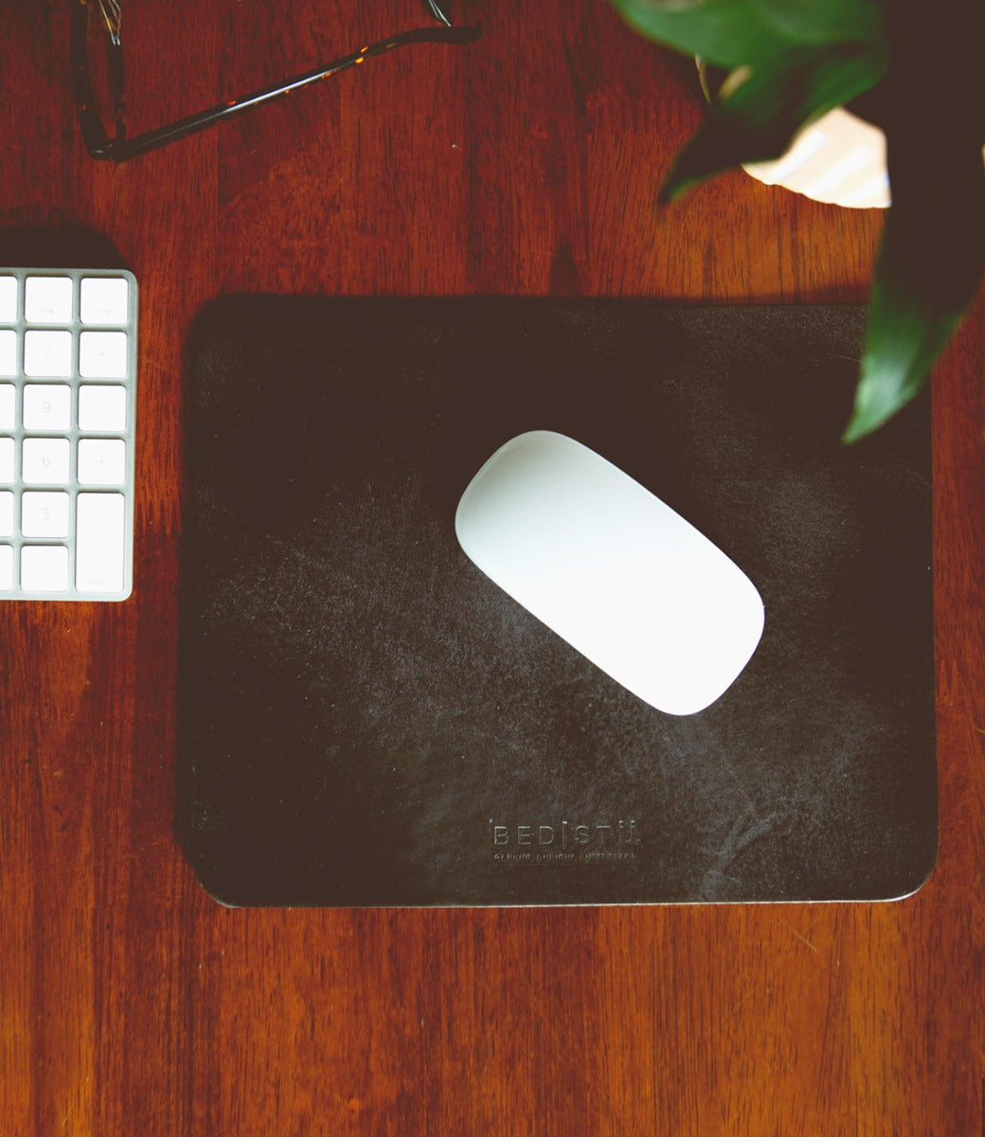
Operator: Quick check: how far is the green plant leaf at (772,110) from the white computer mouse at (611,569)?
Robot: They're about 16.5cm apart.
Operator: To pick up the white computer mouse at (611,569), how wide is it across?
Robot: roughly 5.9cm
Operator: Identify the one closer to the camera: the white computer mouse at (611,569) or the green plant leaf at (772,110).
Robot: It's the green plant leaf.
Operator: Give me the longest visible dimension of the white computer mouse at (611,569).
Robot: Around 11.6cm long.
